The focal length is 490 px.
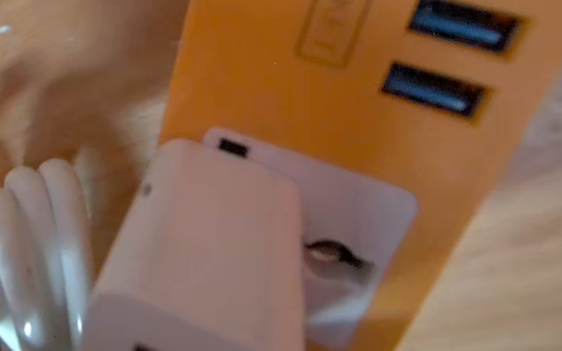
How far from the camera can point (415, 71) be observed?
7.8cm

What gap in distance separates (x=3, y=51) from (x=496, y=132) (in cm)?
10.2

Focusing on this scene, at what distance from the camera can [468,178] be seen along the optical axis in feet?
0.273

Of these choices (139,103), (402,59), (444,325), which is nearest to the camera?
(402,59)

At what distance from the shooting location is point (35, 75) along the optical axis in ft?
0.360

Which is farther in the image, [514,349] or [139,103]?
[514,349]

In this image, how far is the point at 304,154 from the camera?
0.082m

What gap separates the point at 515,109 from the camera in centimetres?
7.9

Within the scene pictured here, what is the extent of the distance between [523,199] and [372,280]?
0.147 ft

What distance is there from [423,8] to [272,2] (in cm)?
2.0

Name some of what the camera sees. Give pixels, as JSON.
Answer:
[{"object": "pale plug", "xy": [183, 333]}]

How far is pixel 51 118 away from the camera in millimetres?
115

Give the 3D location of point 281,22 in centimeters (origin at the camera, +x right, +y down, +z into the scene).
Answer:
(0.0, -2.1, 7.4)

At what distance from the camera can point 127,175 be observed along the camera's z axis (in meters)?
0.122

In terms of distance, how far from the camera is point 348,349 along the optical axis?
0.322 ft

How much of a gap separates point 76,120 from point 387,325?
3.01 inches

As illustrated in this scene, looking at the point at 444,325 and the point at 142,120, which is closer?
the point at 142,120

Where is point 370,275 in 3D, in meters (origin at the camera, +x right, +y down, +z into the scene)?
(0.013, 0.014, 0.091)
